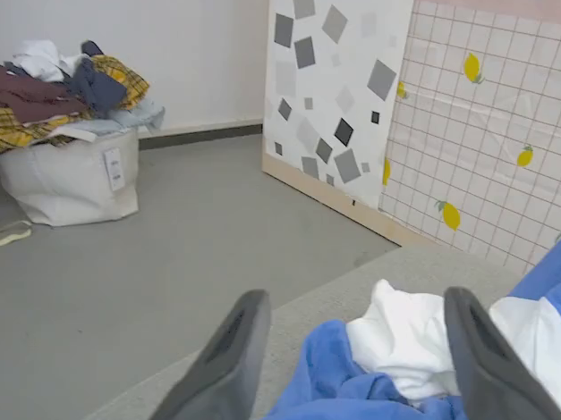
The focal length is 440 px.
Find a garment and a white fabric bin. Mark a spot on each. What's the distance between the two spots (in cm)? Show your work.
Garment: pixel (38, 99), depth ~ 97.6 cm
White fabric bin: pixel (69, 182), depth ~ 111.3 cm
Difference across the image ~ 16.3 cm
Depth difference = 111.3 - 97.6 = 13.7 cm
Straight-line distance = sqrt(difference across the image**2 + depth difference**2) = sqrt(16.3**2 + 13.7**2) = 21.3 cm
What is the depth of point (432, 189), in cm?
114.6
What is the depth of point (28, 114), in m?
0.975
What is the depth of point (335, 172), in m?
1.361
